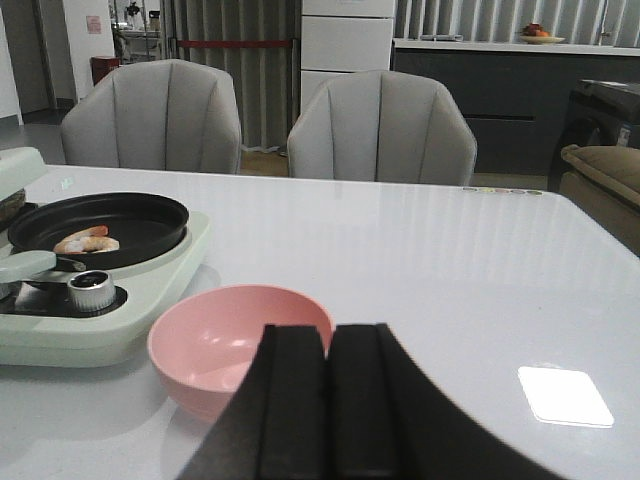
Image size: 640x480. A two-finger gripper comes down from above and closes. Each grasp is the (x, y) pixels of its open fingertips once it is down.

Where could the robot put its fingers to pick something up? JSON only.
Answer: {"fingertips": [[54, 304], [129, 290]]}

